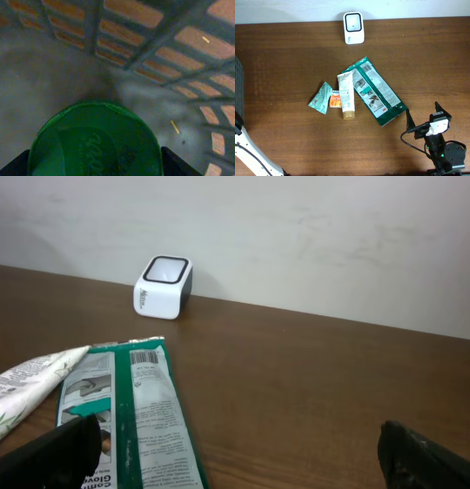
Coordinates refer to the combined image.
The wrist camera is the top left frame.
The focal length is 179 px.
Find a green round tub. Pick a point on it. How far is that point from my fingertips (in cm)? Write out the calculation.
Where the fingertips would meet: at (96, 158), depth ≈ 9.5 cm
Green round tub: at (94, 142), depth ≈ 8.4 cm
Ahead = object depth - fingertip depth = 8.4 - 9.5 = -1.1 cm
Right of the fingertips ≈ 0.0 cm
Down from the fingertips ≈ -1.2 cm
Total distance = sqrt(ahead^2 + right^2 + down^2) = sqrt((-1.1)^2 + 0.0^2 + (-1.2)^2) = 1.6 cm
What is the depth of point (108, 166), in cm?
8.4
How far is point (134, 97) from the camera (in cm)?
17.0
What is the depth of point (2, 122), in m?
0.17
